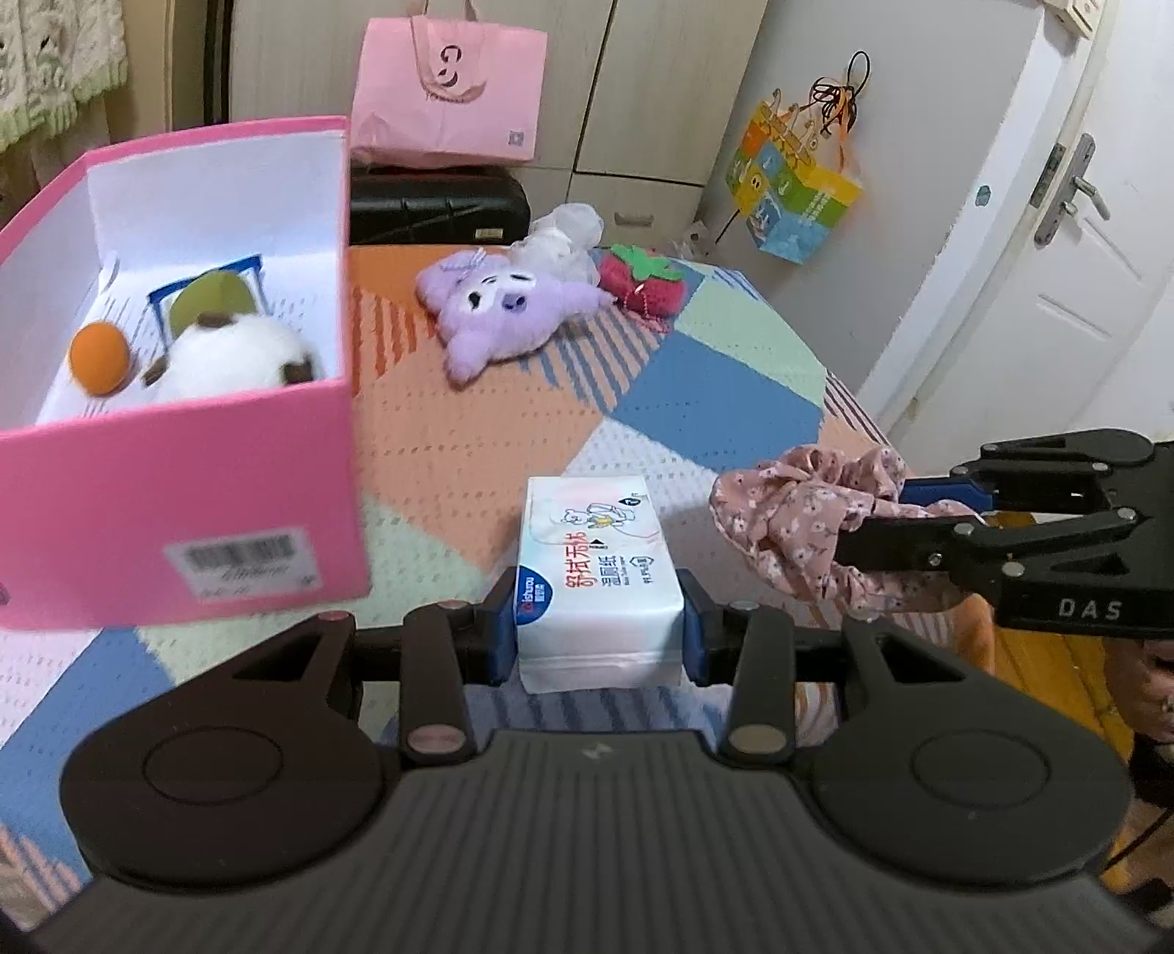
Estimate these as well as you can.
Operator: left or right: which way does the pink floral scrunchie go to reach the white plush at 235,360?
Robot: left
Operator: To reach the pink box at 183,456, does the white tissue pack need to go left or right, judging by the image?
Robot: left
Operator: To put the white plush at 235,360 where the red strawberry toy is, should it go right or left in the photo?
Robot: right
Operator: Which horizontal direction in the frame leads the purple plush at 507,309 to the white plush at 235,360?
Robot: left
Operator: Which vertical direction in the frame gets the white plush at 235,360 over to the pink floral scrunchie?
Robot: down
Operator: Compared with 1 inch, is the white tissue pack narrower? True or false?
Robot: false
